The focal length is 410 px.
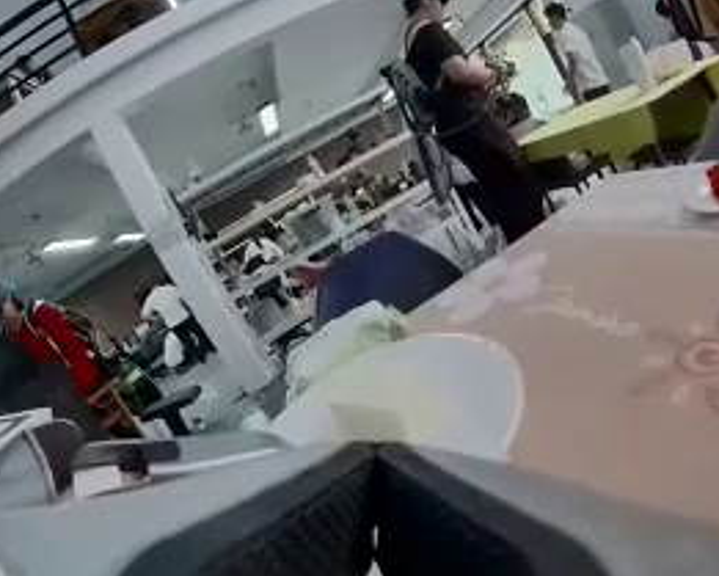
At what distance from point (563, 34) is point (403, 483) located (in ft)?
13.997

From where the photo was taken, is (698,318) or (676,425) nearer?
(676,425)

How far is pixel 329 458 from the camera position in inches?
3.93

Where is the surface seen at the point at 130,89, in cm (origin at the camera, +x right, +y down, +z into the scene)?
(-169.1, -140.2, 261.9)

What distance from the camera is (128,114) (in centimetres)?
278.5

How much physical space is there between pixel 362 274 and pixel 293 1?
2.713 metres

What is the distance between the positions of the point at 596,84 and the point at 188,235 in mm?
3688

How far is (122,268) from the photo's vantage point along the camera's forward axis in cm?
507.7

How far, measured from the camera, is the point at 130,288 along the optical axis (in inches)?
201.63

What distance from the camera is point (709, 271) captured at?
301mm

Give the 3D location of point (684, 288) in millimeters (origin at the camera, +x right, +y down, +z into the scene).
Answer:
(284, 7, 309)

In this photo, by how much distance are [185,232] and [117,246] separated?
115.48 inches

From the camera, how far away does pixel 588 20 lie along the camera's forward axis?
3.636 meters

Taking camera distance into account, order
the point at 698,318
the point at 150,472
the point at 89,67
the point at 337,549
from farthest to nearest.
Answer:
the point at 89,67 → the point at 698,318 → the point at 150,472 → the point at 337,549

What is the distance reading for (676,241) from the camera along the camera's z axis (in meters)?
0.372

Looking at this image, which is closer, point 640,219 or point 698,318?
point 698,318

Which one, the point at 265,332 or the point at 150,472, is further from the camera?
the point at 265,332

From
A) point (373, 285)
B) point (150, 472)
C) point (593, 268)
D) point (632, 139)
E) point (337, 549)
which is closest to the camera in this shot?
point (337, 549)

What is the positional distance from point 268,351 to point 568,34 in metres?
3.824

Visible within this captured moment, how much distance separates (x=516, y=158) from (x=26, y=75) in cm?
388.4

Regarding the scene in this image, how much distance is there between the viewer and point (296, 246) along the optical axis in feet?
10.294

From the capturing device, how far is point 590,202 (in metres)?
0.617

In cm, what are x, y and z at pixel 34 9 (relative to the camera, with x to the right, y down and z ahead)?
(-276.9, -221.7, 251.4)
